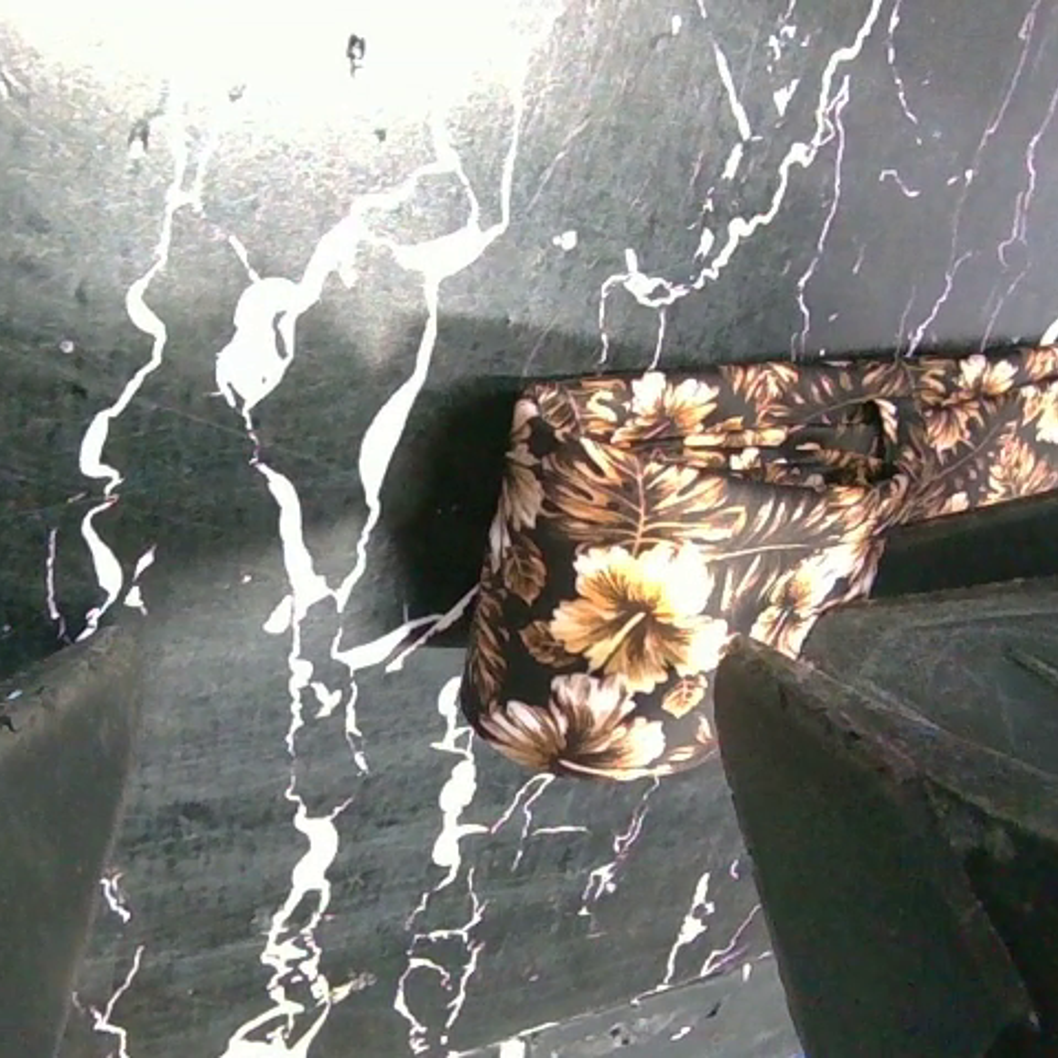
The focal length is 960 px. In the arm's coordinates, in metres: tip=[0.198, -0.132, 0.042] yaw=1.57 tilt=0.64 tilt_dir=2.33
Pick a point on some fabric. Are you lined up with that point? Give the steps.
Fabric: pixel (715, 486)
Spot straight below the gripper: (347, 571)
Offset right in the picture ≈ 0.048 m
Offset up in the picture ≈ 0.022 m
Picture right, in the arm's axes = (cos(yaw), sin(yaw)) = (cos(1.57), sin(1.57)) = (0.001, 1.000)
Picture up, in the arm's axes = (-sin(yaw), cos(yaw)) = (-1.000, 0.001)
Move = offset right × picture right + offset up × picture up = 0.048 × (0.001, 1.000) + 0.022 × (-1.000, 0.001) = (-0.022, 0.048) m
New position = tip + move = (0.198, -0.132) + (-0.022, 0.048) = (0.176, -0.084) m
Distance to move = √((-0.022)² + 0.048²) = 0.053 m
Lined up (within 0.02 m)? 0.053 ≥ 0.02, so no
